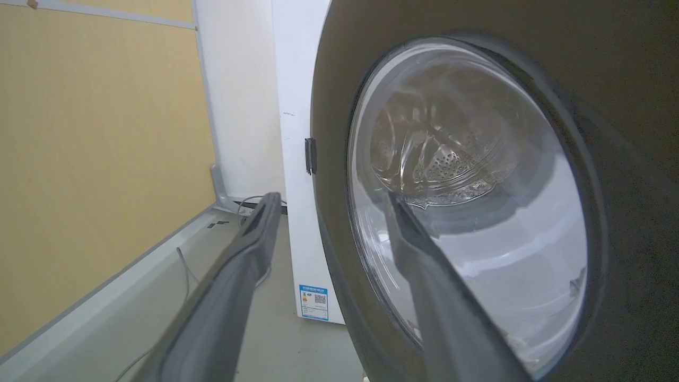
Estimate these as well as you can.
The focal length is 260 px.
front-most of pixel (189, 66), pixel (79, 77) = Pixel (79, 77).
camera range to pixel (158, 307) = 73.6 centimetres.
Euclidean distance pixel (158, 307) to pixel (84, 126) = 53.0 centimetres.
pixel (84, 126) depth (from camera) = 62.4 centimetres.
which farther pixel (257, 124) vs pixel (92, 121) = Pixel (257, 124).
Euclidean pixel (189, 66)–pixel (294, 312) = 90.6 centimetres.
